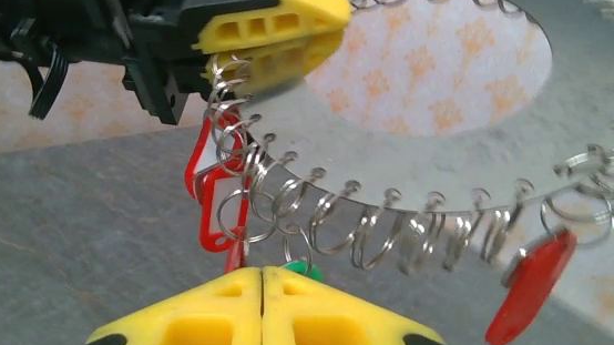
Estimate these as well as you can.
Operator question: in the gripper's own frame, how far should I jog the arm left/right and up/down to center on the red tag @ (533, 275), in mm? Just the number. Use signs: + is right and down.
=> 81, 25
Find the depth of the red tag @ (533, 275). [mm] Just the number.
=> 129
